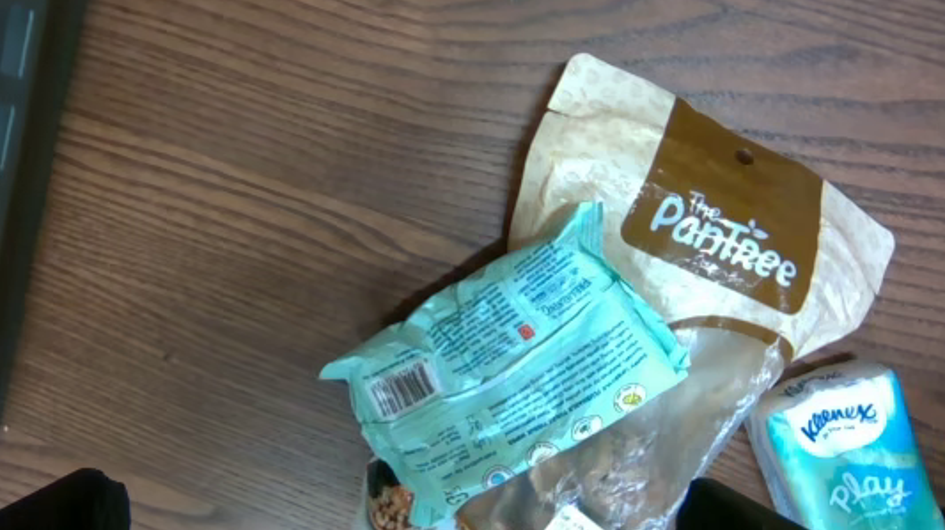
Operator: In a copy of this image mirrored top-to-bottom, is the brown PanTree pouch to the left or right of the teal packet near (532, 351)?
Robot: right
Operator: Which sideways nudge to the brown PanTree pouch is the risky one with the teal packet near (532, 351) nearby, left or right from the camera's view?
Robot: left
